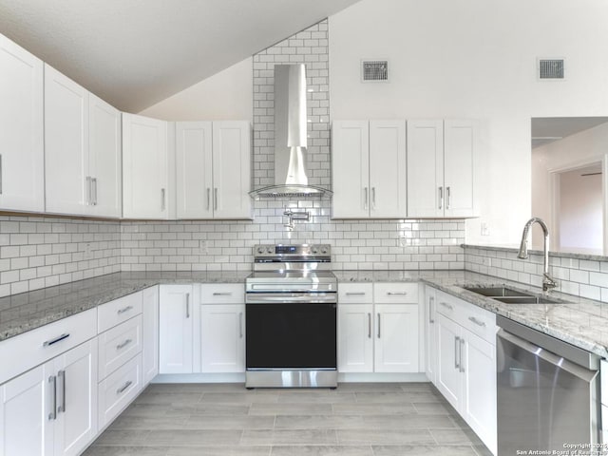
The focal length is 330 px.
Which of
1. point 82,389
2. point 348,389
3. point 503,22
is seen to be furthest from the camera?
point 503,22

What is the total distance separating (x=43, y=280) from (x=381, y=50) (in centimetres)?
358

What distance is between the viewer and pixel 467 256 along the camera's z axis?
330 cm

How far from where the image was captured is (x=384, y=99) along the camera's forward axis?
3406 mm

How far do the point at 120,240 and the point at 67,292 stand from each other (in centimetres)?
125

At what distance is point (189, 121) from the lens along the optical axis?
3.27m

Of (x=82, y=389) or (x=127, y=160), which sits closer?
(x=82, y=389)

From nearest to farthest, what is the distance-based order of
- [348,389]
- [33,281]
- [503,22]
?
[33,281]
[348,389]
[503,22]

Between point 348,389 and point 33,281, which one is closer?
point 33,281

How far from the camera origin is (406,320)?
9.15ft

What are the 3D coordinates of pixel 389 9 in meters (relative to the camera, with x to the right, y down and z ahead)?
(0.88, -2.23, 3.39)

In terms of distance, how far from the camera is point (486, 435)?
1812 mm

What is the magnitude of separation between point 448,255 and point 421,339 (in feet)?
3.36

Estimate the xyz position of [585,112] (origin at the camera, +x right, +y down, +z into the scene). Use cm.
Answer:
(283, -116, 333)

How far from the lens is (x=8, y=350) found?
133 cm

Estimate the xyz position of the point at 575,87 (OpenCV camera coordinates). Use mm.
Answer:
(2721, -1406, 3334)

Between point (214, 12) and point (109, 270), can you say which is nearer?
point (214, 12)

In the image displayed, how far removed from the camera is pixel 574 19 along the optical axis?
3312 millimetres

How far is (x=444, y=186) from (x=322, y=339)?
1.74m

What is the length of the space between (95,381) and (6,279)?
0.86m

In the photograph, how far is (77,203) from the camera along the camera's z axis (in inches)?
84.0

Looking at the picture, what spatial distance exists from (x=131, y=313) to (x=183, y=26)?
2.17 meters

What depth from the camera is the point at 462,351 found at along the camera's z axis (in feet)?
6.96
